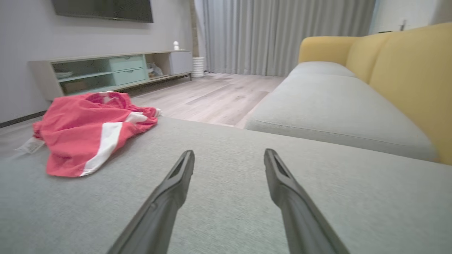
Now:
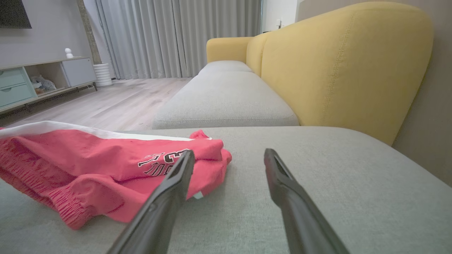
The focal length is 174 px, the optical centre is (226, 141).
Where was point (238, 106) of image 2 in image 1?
[352, 119]
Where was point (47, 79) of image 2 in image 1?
[157, 66]
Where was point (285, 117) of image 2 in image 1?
[420, 146]
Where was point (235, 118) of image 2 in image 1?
[349, 134]
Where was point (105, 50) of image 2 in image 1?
[203, 45]
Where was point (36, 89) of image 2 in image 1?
[149, 73]
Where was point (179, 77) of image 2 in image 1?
[263, 75]
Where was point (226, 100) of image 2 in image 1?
[336, 110]
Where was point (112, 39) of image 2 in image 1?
[211, 35]
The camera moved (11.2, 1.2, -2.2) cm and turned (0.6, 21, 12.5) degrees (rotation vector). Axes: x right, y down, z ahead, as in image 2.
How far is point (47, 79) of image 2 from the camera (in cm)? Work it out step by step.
In image 1: (157, 66)
Lens distortion: too large to triangulate
Depth by eye ~ 211.2 cm
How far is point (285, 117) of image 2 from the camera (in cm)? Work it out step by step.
In image 1: (420, 146)
Lens distortion: too large to triangulate
Depth by eye ~ 64.8 cm
